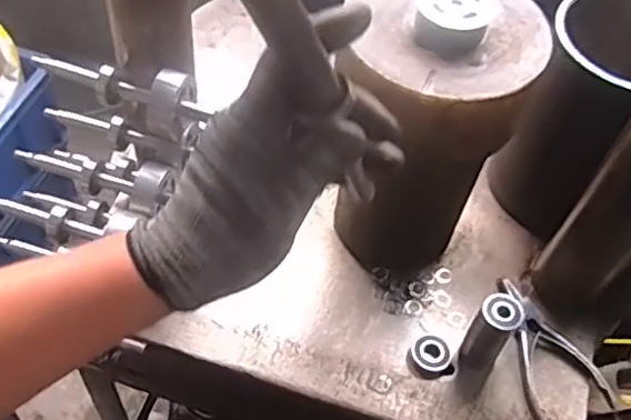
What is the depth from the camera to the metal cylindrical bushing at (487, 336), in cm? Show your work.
Edges: (510, 294), (460, 367)
Real size across the view ≈ 7.3 cm
Size in pixels = √((510 - 460)² + (367 - 294)²) = 88 px
Focal length ≈ 680 px
Distance from the camera = focal length × real size / size in pixels = 680 × 7.3 / 88 = 56.4 cm
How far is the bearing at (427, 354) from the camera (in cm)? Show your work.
Edges: (407, 357), (452, 357)
Real size across the view ≈ 3.9 cm
Size in pixels = 452 - 407 = 45 px
Distance from the camera = focal length × real size / size in pixels = 680 × 3.9 / 45 = 58.9 cm
